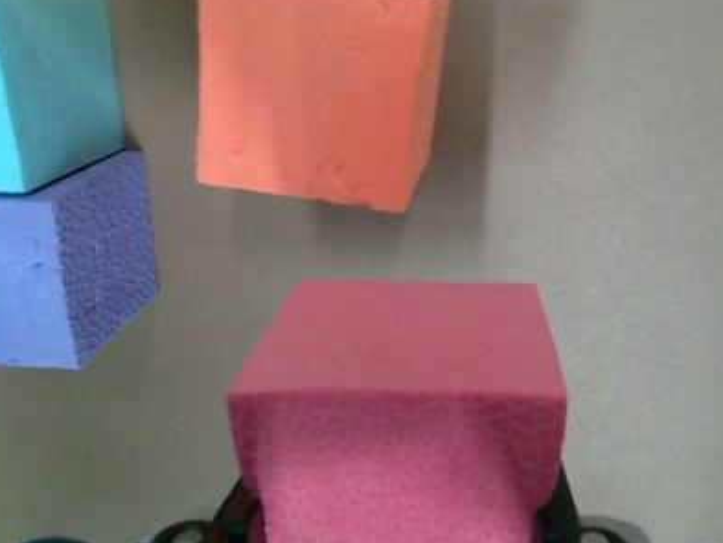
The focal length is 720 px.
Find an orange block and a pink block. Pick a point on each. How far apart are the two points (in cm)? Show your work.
Orange block: pixel (321, 69), depth ≈ 18.7 cm
Pink block: pixel (398, 409), depth ≈ 12.1 cm
Difference across the image ≈ 7.7 cm
Depth difference = 18.7 - 12.1 = 6.6 cm
Distance = √(difference across the image² + depth difference²) = √(7.7² + 6.6²) = 10.1 cm
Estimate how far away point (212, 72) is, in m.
0.19
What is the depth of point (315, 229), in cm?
26.5
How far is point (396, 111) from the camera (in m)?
0.19
